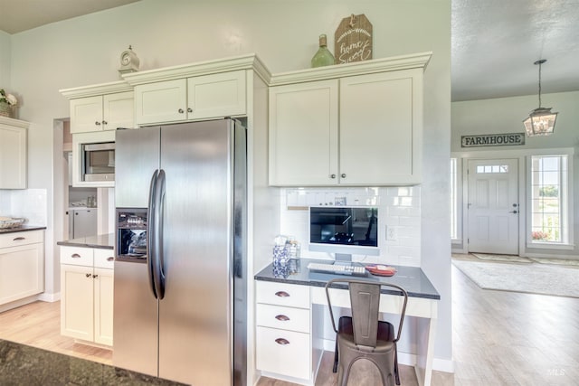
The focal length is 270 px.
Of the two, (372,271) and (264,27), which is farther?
(264,27)

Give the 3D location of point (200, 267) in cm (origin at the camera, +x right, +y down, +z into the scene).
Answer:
(-59, 49, 179)

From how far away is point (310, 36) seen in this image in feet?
7.94

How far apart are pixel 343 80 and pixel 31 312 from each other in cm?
420

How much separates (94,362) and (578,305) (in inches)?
194

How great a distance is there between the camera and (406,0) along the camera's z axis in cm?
220

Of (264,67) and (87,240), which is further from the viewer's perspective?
(87,240)

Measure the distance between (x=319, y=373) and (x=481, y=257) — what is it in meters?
5.29

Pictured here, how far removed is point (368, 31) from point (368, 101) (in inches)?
27.8

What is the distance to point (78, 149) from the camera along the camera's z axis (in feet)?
8.93

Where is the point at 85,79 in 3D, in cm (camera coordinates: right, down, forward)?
(-244, -136, 325)

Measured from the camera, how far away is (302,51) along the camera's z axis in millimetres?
2439

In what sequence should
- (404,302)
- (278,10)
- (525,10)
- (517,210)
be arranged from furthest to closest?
(517,210) → (525,10) → (278,10) → (404,302)

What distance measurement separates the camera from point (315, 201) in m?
2.41

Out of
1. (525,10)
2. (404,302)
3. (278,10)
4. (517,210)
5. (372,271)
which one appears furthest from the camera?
(517,210)

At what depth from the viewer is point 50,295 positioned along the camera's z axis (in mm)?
3449

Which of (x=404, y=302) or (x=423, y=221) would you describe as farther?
(x=423, y=221)

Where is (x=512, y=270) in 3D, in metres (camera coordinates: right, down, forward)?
(3.91, 1.37, 4.78)

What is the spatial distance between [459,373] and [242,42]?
3421 mm

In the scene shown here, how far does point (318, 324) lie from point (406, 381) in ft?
2.44

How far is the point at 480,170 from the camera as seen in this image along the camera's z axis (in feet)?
19.9

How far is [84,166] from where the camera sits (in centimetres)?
271

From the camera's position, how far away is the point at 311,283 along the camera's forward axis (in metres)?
1.80
